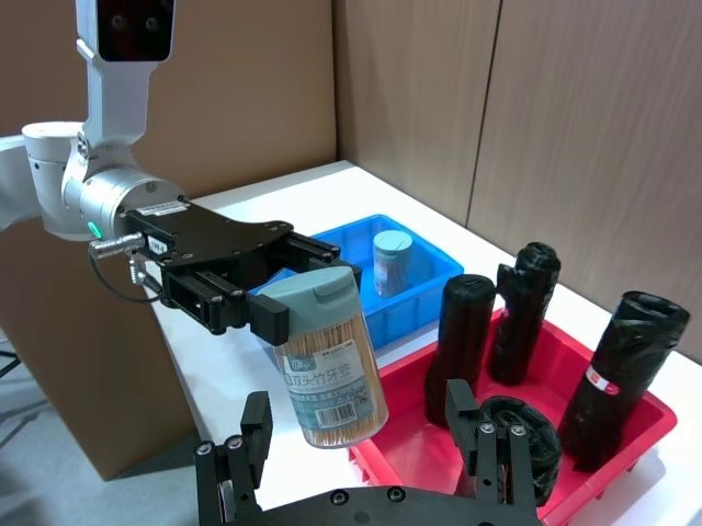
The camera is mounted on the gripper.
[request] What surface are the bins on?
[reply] A white tabletop
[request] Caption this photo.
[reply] A robot arm holds a clear container of toothpicks above a white table with a blue bin and a red bin.
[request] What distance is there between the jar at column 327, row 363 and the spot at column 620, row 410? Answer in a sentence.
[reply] I get 29.1cm.
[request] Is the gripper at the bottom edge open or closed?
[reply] The gripper at the bottom edge is open, with its two fingers spread apart.
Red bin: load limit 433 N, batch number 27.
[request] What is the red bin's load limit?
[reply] 433 N
